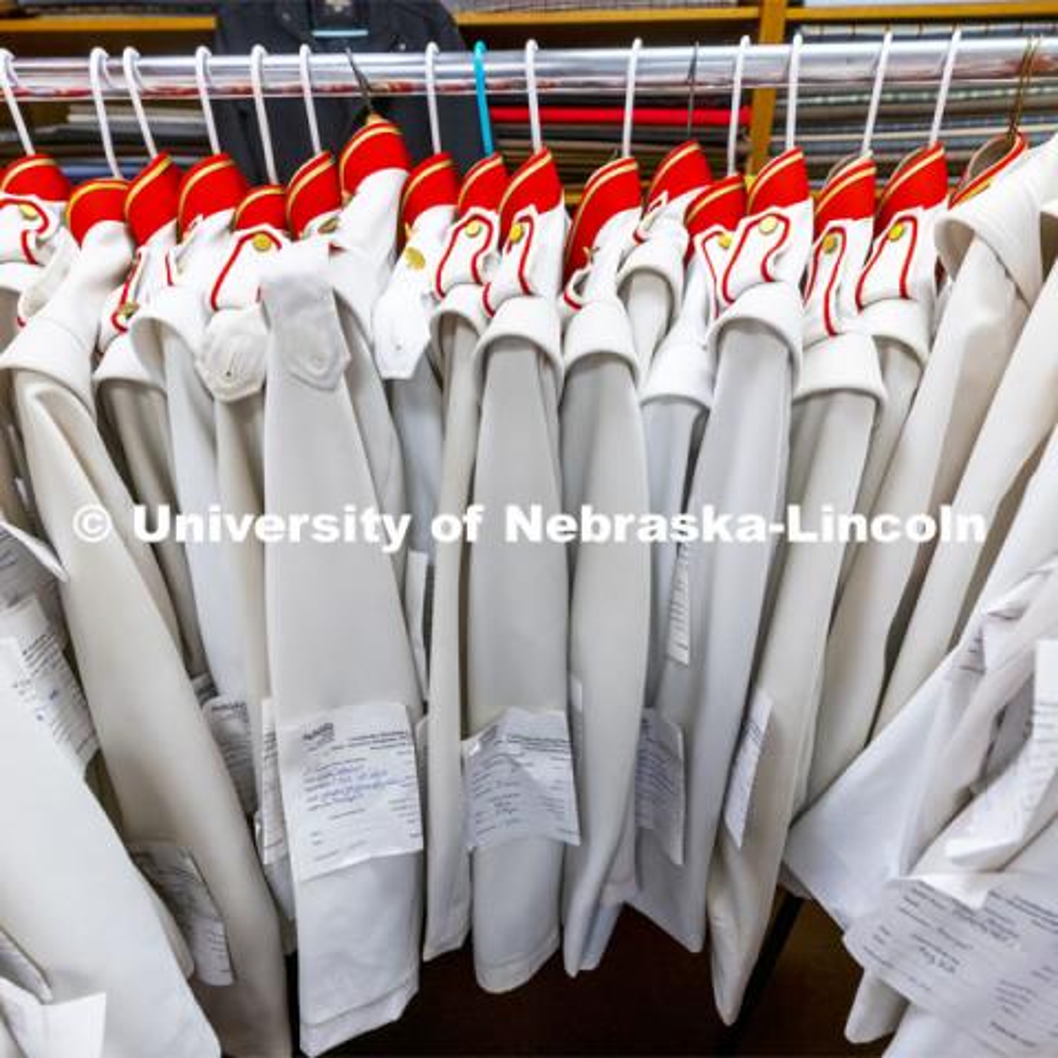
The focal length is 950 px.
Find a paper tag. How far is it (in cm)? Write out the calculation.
Position in the image: (351, 787)
Edges: (333, 869), (366, 704)
Apparent size = sqrt((366 - 333)^2 + (869 - 704)^2) = 168 px
Actual size: about 12.6 cm
Depth = focal length * actual size / apparent size = 950 * 12.6 / 168 = 71.2 cm
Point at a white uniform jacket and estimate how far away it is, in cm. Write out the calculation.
Position in the image: (801, 574)
Edges: (728, 1017), (867, 157)
Apparent size = sqrt((867 - 728)^2 + (1017 - 157)^2) = 871 px
Actual size: about 62.0 cm
Depth = focal length * actual size / apparent size = 950 * 62.0 / 871 = 67.6 cm
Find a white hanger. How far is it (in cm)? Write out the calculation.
Position in the image: (737, 106)
Edges: (730, 175), (743, 36)
Apparent size = sqrt((743 - 730)^2 + (175 - 36)^2) = 140 px
Actual size: about 11.1 cm
Depth = focal length * actual size / apparent size = 950 * 11.1 / 140 = 75.3 cm
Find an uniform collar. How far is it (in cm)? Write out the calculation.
Position in the image: (600, 208)
Edges: (565, 270), (631, 159)
Apparent size = sqrt((631 - 565)^2 + (270 - 159)^2) = 129 px
Actual size: about 9.9 cm
Depth = focal length * actual size / apparent size = 950 * 9.9 / 129 = 72.9 cm
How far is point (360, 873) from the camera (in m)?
0.736
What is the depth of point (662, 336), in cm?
69.0
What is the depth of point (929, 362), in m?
0.638
